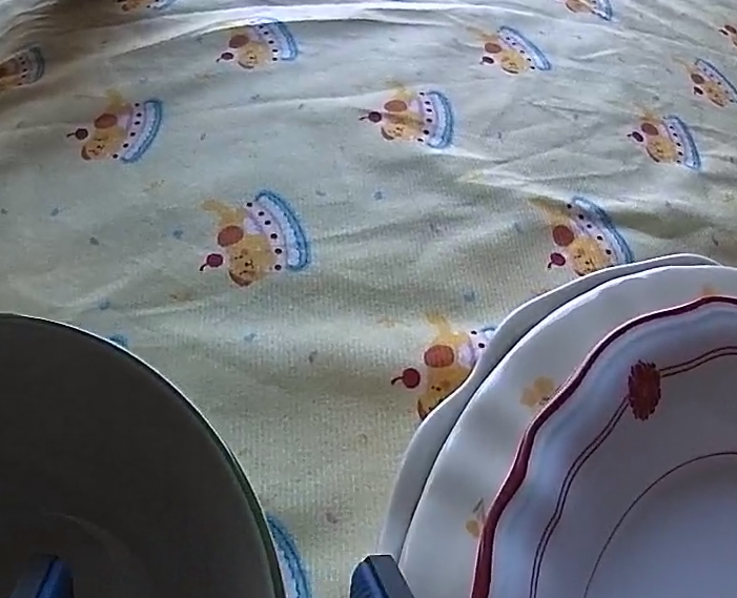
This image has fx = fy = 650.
distance camera to point (477,378): 153 mm
depth at point (529,229): 226 mm
distance from camera to point (291,93): 261 mm
viewer distance to point (446,249): 219 mm
real distance point (446,249) to point (158,427): 135 mm
